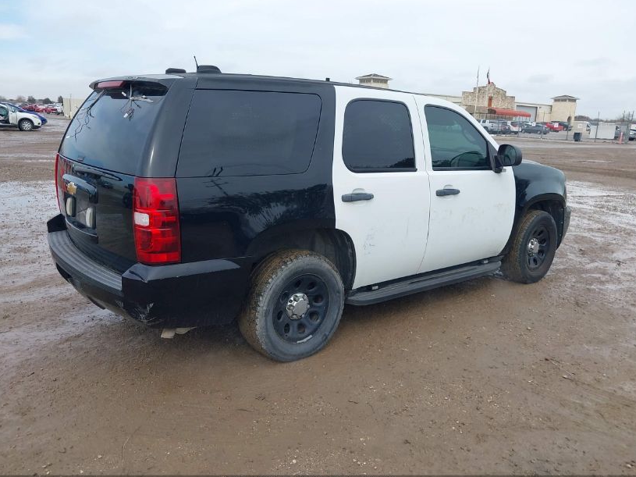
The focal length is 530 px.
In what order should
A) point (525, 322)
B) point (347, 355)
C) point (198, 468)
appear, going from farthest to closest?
1. point (525, 322)
2. point (347, 355)
3. point (198, 468)

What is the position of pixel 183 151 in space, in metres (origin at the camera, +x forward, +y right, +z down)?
(3.10, -0.79, -0.51)

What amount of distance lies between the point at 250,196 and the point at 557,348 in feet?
8.83

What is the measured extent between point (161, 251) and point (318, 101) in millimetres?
1561

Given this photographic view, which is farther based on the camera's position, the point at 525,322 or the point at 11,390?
the point at 525,322

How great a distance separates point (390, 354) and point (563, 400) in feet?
3.89

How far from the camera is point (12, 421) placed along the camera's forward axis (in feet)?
9.96

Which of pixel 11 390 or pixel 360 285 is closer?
pixel 11 390

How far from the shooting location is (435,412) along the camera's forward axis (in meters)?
3.24

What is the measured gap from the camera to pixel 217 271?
324cm

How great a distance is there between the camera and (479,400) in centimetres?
339

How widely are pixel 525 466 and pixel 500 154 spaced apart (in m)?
2.89

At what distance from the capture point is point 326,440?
294cm

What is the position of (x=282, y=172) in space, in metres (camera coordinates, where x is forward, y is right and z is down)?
(3.48, -0.24, -0.43)

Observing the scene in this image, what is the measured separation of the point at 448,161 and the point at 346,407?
7.64ft

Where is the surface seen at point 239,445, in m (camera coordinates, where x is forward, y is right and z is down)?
(2.88, -0.43, 1.13)

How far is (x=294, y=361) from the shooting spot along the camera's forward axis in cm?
380

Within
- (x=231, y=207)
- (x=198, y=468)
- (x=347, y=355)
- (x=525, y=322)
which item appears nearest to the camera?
(x=198, y=468)

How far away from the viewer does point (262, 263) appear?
11.8 ft

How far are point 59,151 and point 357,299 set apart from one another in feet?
8.61

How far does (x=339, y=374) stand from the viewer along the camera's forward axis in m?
3.65

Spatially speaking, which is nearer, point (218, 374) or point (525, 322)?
point (218, 374)

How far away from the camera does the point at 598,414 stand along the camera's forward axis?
3.28 m
